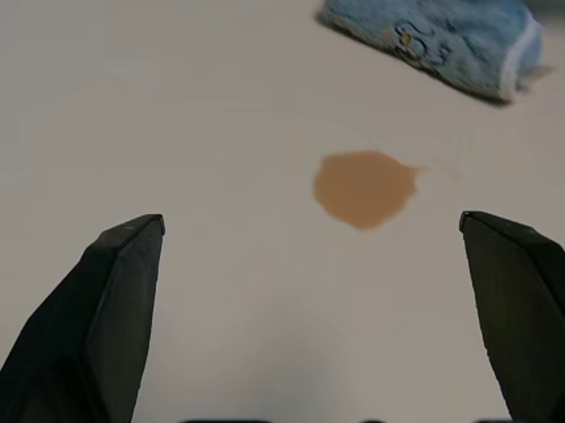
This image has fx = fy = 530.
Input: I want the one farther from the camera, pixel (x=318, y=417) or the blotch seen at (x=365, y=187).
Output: the blotch seen at (x=365, y=187)
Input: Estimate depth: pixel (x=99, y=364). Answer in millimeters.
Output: 81 millimeters
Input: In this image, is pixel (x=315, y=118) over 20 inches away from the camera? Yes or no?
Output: no
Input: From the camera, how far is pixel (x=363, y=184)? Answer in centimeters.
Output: 28.7 centimeters
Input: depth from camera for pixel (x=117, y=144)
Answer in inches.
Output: 10.6 inches
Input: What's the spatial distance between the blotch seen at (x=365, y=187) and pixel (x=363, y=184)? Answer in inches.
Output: 0.1 inches
